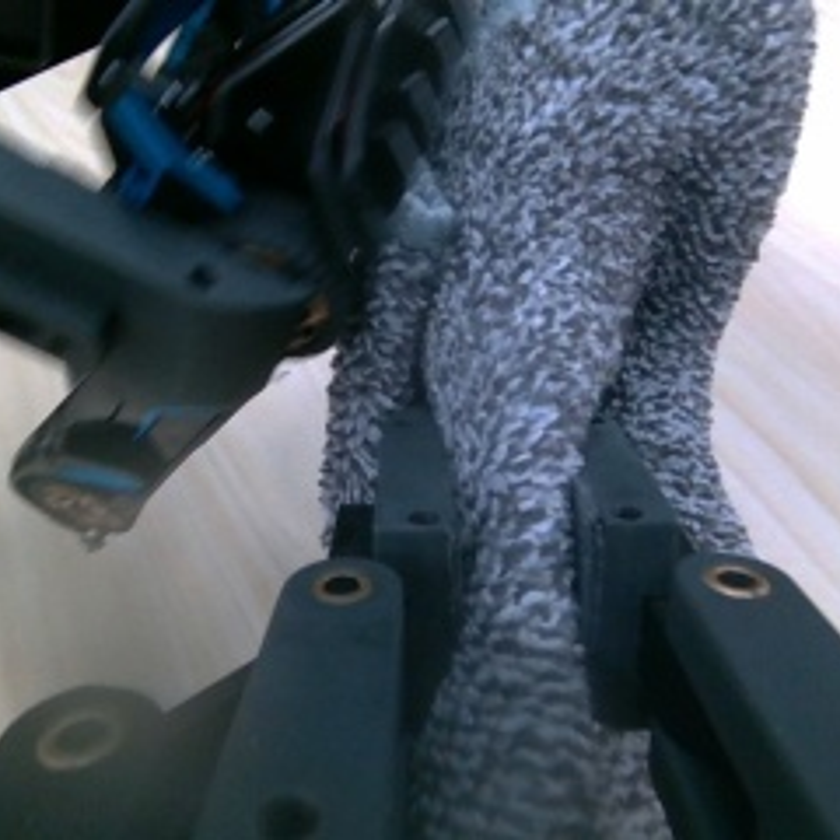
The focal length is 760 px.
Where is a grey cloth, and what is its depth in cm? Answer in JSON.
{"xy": [568, 257], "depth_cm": 8.8}
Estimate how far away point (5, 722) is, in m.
0.223
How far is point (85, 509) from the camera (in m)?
0.151
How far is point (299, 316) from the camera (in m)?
0.089
